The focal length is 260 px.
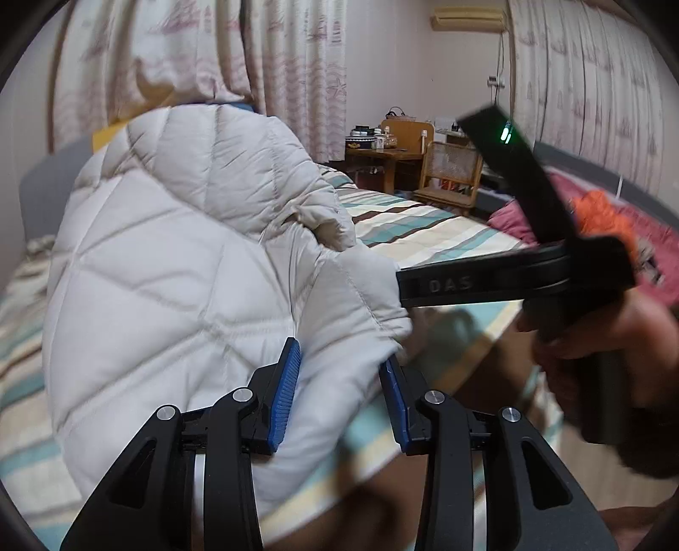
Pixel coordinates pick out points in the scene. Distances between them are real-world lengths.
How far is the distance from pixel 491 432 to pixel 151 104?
1.327m

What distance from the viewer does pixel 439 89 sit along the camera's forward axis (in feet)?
6.574

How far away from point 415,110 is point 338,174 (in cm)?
190.3

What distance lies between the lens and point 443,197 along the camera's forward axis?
58.47 inches

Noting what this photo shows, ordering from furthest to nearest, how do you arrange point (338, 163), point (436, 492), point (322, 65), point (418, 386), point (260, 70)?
point (338, 163) → point (322, 65) → point (260, 70) → point (418, 386) → point (436, 492)

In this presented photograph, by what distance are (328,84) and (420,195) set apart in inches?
35.32

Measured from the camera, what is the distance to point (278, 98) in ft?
3.415

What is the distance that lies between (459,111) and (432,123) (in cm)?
32.8

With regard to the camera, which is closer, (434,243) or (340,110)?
(434,243)

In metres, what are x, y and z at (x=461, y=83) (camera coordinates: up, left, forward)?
(2.022, -1.216, 1.834)

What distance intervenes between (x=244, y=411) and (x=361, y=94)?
2144mm

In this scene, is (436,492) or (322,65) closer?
(436,492)

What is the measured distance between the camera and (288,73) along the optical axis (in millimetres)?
1021

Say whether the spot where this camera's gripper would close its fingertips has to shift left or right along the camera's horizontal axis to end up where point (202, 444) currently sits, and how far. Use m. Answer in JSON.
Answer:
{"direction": "left", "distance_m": 0.041}

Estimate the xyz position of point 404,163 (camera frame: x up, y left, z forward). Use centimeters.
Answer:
(89.4, -47.3, 174.8)

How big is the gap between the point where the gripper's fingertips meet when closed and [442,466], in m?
0.086

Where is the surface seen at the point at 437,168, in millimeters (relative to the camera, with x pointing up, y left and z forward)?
(838, -703, 1666)

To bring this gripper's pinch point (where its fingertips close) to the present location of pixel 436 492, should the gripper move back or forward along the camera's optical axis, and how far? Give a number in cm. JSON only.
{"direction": "back", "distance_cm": 8.9}

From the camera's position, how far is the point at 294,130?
123.3 centimetres

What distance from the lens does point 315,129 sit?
51.94 inches

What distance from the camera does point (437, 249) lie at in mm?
315

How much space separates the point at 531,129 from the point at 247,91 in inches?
87.41

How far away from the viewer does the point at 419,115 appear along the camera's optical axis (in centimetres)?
212.7

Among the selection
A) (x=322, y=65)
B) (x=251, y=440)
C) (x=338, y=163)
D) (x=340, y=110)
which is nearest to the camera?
(x=251, y=440)

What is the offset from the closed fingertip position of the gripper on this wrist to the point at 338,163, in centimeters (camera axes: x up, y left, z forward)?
(84.2, 0.8, 147.9)

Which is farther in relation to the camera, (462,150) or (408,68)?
(408,68)

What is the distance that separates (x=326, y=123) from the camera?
132.8cm
